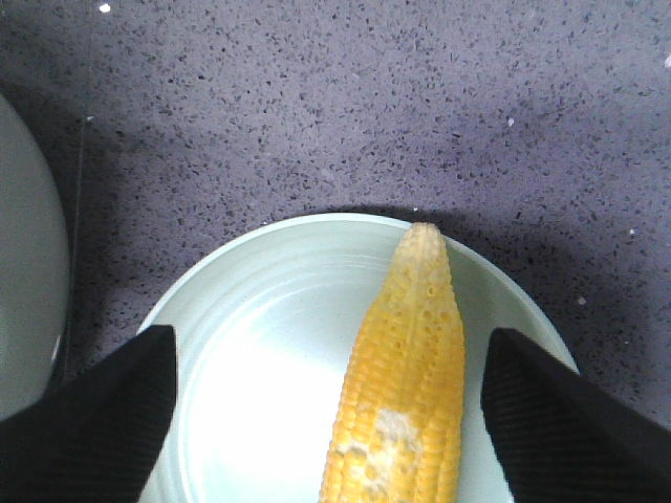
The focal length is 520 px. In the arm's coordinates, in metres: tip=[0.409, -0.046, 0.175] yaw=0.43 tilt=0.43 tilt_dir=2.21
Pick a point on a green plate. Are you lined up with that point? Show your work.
Green plate: at (266, 313)
Where the gripper would land: (352, 322)
Error right in the image ≈ -0.036 m
Error up in the image ≈ 0.002 m
Image right, in the arm's axes = (cos(yaw), sin(yaw)) = (cos(0.43), sin(0.43)) = (0.909, 0.417)
Image up, in the arm's axes = (-sin(yaw), cos(yaw)) = (-0.417, 0.909)
Move = error right × image right + error up × image up = -0.036 × (0.909, 0.417) + 0.002 × (-0.417, 0.909) = (-0.034, -0.013) m
New position = tip + move = (0.409, -0.046) + (-0.034, -0.013) = (0.375, -0.059) m
Distance to move = √((-0.034)² + (-0.013)²) = 0.036 m
Lined up (within 0.02 m)? 0.036 ≥ 0.02, so no
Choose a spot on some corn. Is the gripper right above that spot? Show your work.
Corn: at (394, 450)
Where the gripper would land: (352, 322)
Error right in the image ≈ 0.015 m
Error up in the image ≈ -0.031 m
Image right, in the arm's axes = (cos(yaw), sin(yaw)) = (cos(0.43), sin(0.43)) = (0.909, 0.417)
Image up, in the arm's axes = (-sin(yaw), cos(yaw)) = (-0.417, 0.909)
Move = error right × image right + error up × image up = 0.015 × (0.909, 0.417) + (-0.031) × (-0.417, 0.909) = (0.027, -0.022) m
New position = tip + move = (0.409, -0.046) + (0.027, -0.022) = (0.436, -0.068) m
Distance to move = √(0.027² + (-0.022)²) = 0.035 m
Lined up (within 0.02 m)? 0.035 ≥ 0.02, so no
